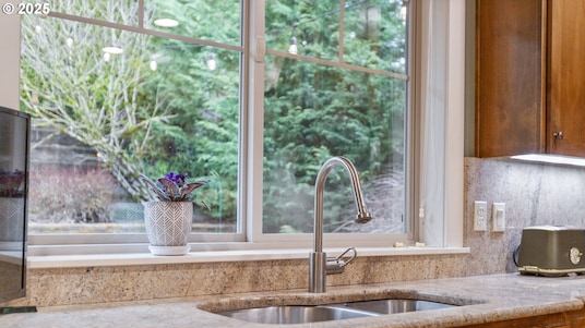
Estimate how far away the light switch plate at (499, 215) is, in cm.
242.8
